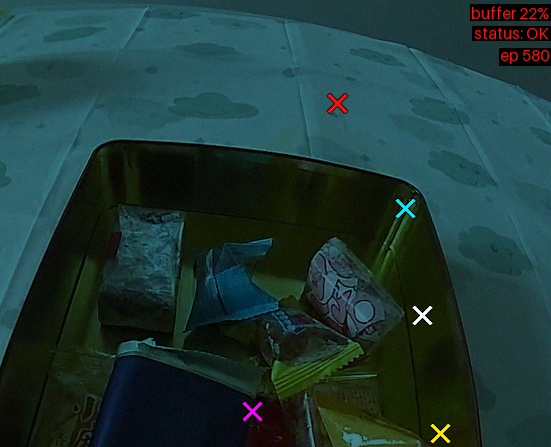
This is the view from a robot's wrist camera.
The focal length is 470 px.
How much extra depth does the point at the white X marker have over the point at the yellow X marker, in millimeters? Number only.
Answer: 45
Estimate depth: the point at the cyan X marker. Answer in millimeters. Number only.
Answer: 256
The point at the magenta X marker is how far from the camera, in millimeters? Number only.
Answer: 167
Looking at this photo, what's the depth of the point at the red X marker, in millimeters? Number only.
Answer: 411
